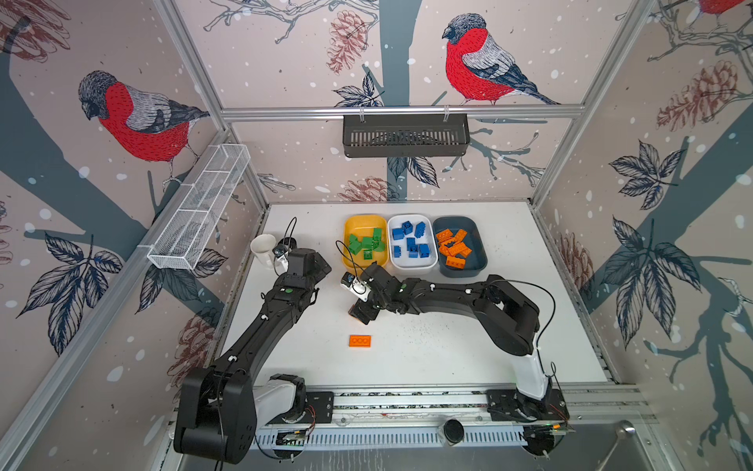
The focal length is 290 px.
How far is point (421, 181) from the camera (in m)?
1.214
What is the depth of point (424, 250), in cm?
105.1
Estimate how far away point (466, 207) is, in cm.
128.0
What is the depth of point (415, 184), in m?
1.213
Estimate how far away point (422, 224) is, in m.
1.075
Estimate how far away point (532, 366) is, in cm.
56.1
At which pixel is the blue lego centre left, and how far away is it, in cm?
(398, 233), 111.7 cm
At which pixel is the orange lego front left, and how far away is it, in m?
(355, 340), 0.854 m
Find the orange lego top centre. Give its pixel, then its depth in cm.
(457, 262), 101.7 cm
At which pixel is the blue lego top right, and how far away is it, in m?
(424, 250), 1.052 m
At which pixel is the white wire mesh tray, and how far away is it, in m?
(221, 167), 0.915 m
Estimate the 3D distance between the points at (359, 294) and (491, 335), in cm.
38.1
